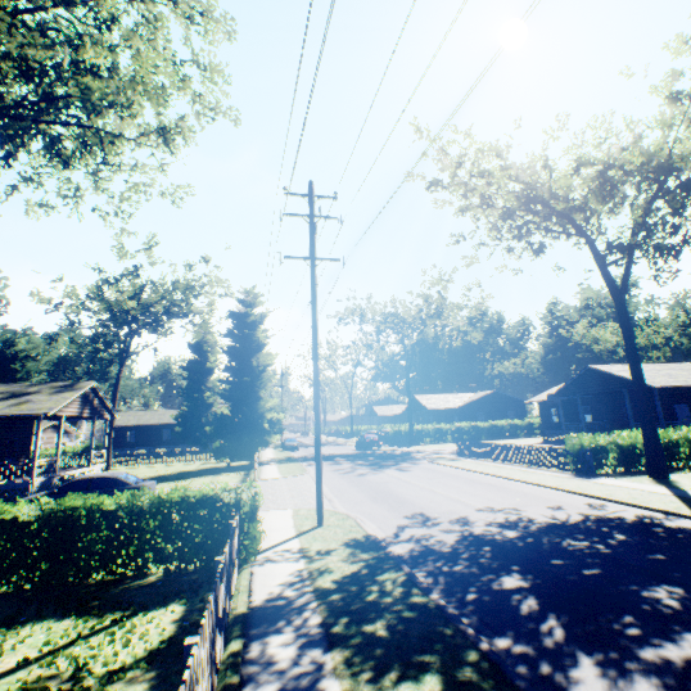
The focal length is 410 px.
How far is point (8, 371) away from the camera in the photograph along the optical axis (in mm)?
53852

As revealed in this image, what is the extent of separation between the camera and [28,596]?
29.7 feet

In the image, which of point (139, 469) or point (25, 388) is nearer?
point (25, 388)

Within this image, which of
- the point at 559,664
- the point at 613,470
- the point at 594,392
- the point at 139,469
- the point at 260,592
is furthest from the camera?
the point at 139,469

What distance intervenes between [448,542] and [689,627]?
17.8ft

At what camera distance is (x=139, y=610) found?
799cm

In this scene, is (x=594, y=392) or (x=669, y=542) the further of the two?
(x=594, y=392)

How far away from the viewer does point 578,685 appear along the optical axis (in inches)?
199

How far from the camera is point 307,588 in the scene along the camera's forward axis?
8216mm

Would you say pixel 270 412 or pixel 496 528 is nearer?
pixel 496 528

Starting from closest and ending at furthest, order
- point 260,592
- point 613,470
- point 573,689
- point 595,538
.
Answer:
point 573,689, point 260,592, point 595,538, point 613,470

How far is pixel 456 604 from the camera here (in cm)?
739

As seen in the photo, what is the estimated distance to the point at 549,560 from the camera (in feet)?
29.9

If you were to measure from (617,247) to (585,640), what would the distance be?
18.7 m

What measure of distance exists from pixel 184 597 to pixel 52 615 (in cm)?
227

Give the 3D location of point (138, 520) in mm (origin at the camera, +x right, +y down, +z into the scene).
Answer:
(-4546, 3820, 9481)

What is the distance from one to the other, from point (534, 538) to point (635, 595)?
11.8 ft

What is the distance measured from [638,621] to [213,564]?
8655 millimetres

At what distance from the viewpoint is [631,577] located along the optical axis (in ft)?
26.1

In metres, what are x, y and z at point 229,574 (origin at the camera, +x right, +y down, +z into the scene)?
(-1.93, 3.80, 7.21)

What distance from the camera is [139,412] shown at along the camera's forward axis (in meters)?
69.1

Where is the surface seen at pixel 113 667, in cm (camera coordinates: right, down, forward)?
(-322, 446, 616)

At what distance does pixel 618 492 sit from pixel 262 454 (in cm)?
3973
